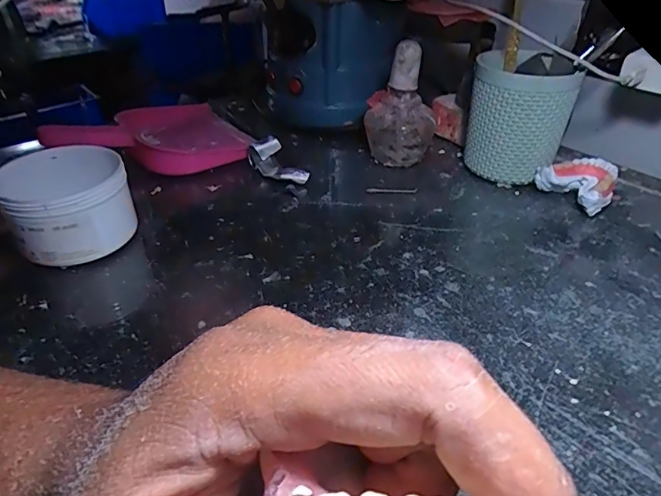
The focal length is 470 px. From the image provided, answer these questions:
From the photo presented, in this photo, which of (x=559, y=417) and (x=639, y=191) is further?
(x=639, y=191)

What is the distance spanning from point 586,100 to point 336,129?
0.286 metres

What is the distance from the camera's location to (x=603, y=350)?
0.989 ft

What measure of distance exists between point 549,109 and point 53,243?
424 mm

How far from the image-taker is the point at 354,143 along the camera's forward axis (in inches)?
21.49

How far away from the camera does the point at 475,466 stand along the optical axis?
0.275ft

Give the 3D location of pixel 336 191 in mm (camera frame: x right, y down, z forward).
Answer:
(6, -54, 454)

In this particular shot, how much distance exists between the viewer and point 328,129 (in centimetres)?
57.0

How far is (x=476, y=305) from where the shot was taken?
33.4cm

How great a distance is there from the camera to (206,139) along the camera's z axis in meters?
0.548

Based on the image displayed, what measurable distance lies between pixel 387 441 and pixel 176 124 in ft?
1.832

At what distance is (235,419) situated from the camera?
91 millimetres

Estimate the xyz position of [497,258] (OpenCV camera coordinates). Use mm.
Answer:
(133, 8, 378)

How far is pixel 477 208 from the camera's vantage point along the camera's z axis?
0.439 metres

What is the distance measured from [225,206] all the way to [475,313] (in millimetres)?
247

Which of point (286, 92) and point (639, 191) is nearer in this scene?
point (639, 191)

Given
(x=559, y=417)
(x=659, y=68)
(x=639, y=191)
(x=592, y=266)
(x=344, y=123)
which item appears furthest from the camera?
(x=344, y=123)

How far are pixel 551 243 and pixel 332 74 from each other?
30.1 cm

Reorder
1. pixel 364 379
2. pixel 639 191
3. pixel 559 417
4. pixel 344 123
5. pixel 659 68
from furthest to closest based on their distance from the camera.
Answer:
pixel 344 123 > pixel 639 191 > pixel 659 68 > pixel 559 417 > pixel 364 379

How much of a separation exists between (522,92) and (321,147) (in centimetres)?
22.5

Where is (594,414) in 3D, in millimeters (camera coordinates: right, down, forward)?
(146, 92, 263)

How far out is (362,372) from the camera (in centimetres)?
8.7
